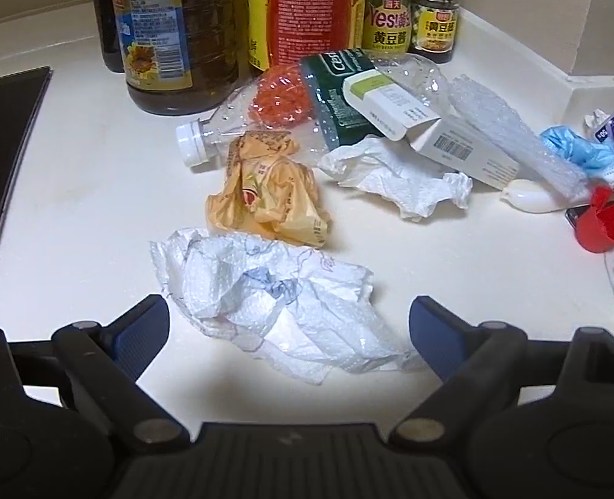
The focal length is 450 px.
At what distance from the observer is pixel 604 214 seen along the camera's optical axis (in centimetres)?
27.4

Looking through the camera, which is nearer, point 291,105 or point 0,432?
point 0,432

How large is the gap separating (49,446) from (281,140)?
0.226 metres

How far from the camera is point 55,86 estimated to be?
0.428 m

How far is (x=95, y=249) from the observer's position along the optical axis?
0.898ft

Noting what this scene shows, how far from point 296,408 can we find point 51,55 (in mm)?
536

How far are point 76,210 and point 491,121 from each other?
311 millimetres

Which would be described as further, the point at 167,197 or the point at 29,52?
the point at 29,52

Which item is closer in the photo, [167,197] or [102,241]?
[102,241]

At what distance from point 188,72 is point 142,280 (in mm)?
193

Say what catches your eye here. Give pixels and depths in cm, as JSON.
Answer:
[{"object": "orange wrapper", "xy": [268, 196], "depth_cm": 24.6}, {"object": "crumpled white paper towel", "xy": [264, 293], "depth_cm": 21.3}, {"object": "small carton", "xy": [447, 136], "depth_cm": 25.2}]

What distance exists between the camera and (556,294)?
260 millimetres

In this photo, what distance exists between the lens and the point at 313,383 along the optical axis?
0.723ft

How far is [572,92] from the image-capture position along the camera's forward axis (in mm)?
357

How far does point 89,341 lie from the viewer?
0.091m

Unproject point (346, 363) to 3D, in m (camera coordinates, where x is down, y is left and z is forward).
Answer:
(0.056, -0.020, 0.217)

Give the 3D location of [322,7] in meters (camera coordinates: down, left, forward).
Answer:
(-0.203, -0.015, 0.343)

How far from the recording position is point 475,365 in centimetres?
8.6
